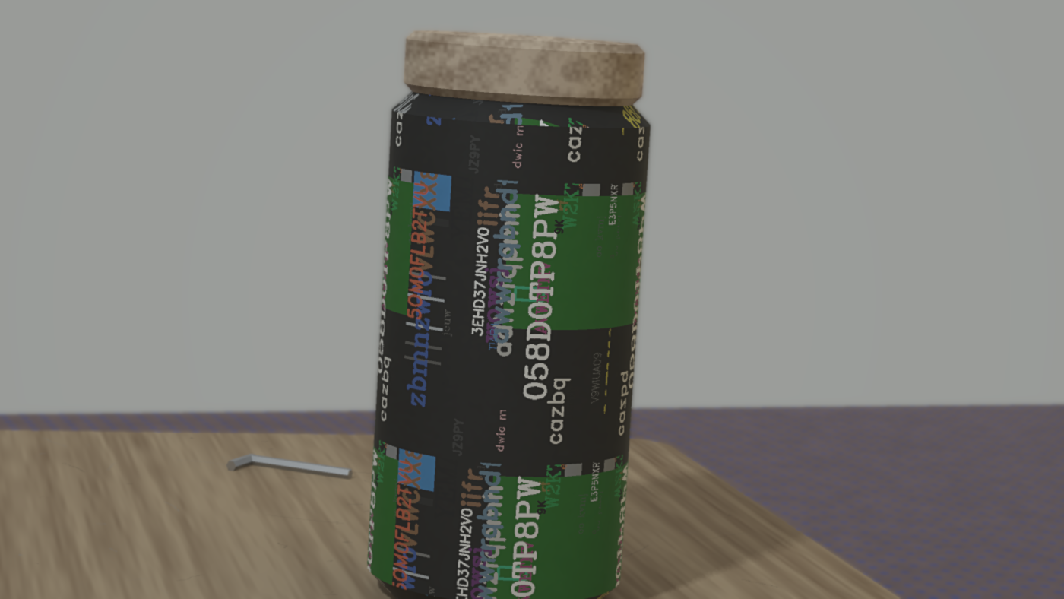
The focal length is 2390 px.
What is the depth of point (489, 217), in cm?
57.4
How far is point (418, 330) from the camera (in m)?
0.586
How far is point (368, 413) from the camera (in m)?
5.239
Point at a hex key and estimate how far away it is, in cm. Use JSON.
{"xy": [289, 466], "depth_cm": 75.3}
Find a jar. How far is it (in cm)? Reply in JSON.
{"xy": [508, 317], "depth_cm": 57.7}
